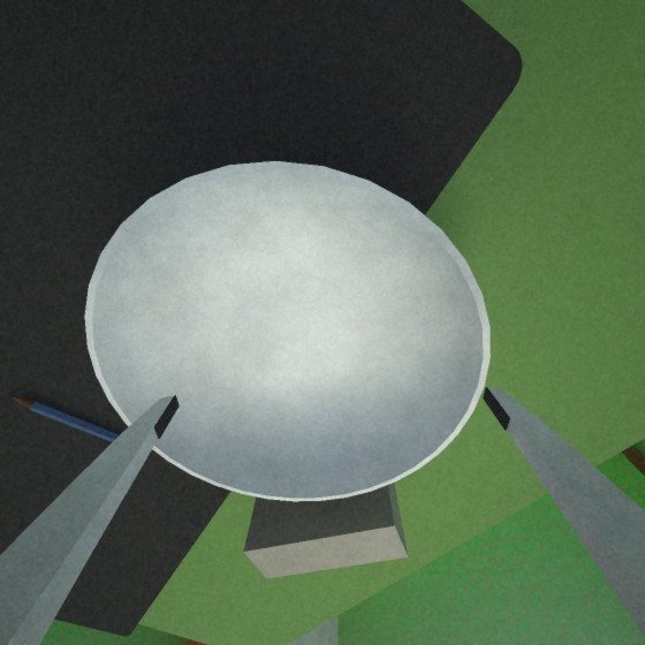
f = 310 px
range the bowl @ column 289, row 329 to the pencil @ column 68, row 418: 7 inches
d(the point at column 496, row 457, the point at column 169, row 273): 10 inches
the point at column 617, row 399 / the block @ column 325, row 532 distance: 8 inches
